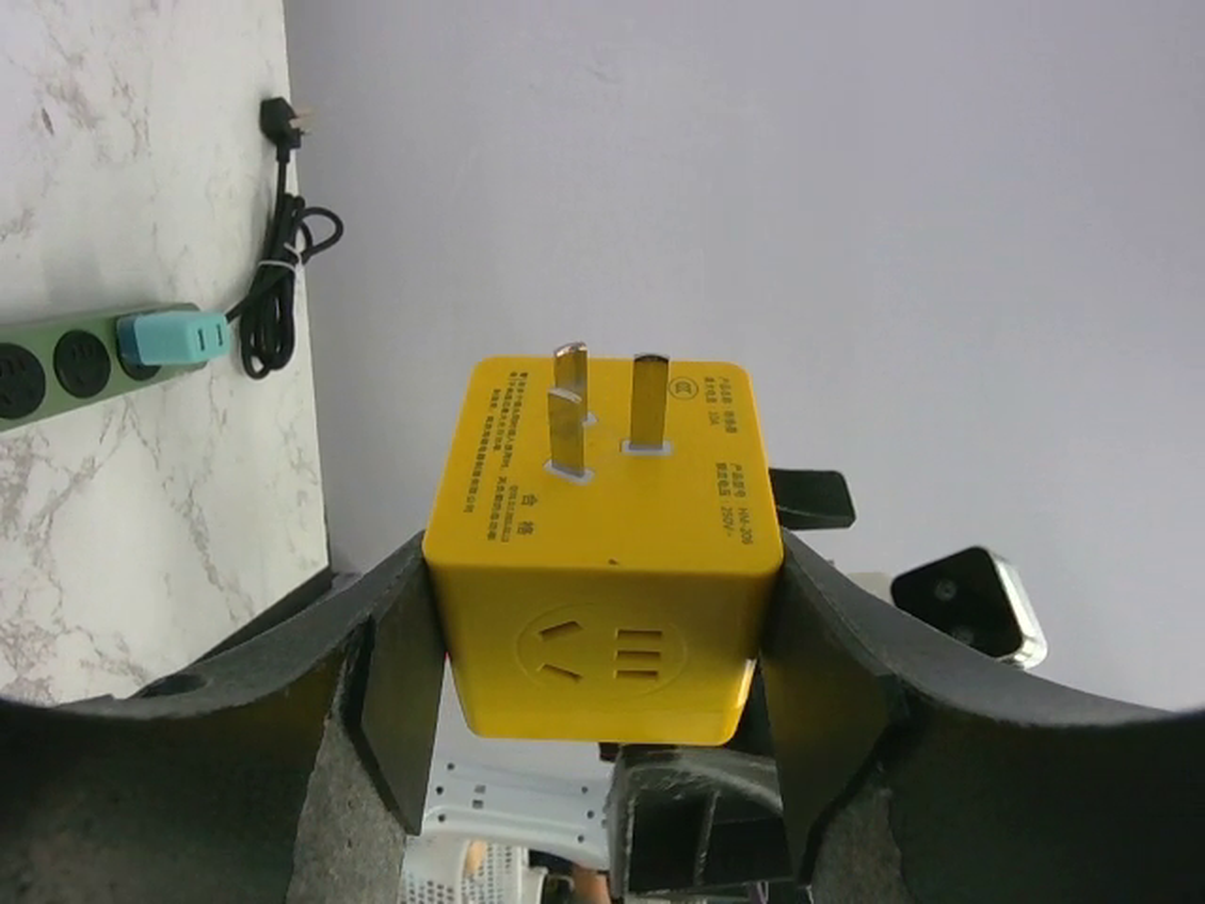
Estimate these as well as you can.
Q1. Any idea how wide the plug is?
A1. around 57 millimetres

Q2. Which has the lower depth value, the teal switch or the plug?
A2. the plug

